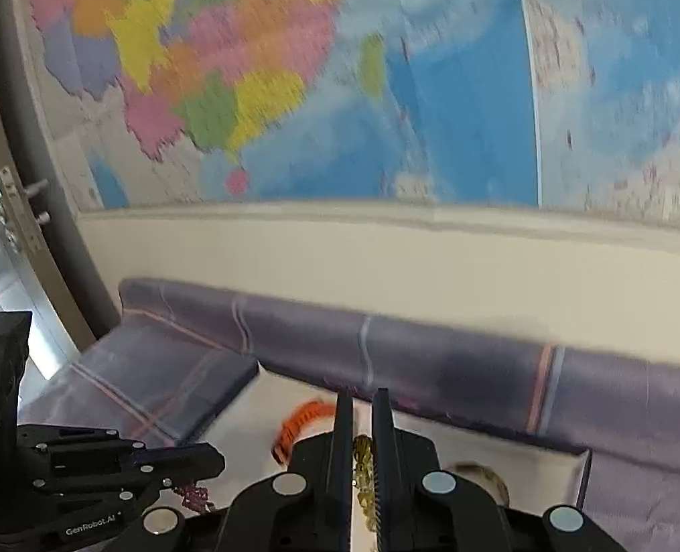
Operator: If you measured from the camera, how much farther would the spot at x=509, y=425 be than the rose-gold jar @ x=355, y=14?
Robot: can't see any rose-gold jar
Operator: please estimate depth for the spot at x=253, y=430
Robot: 337 mm
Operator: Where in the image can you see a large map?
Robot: x=356, y=40
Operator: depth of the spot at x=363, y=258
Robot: 359 mm
